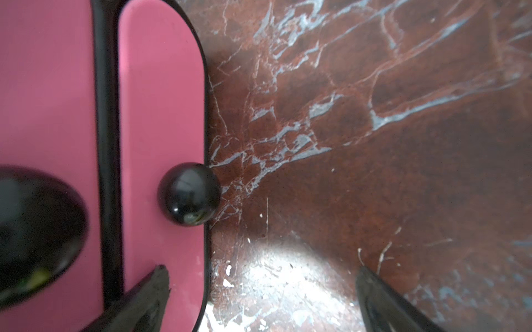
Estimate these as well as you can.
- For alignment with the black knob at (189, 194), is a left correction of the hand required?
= yes
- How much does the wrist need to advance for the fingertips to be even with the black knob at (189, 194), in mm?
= 10
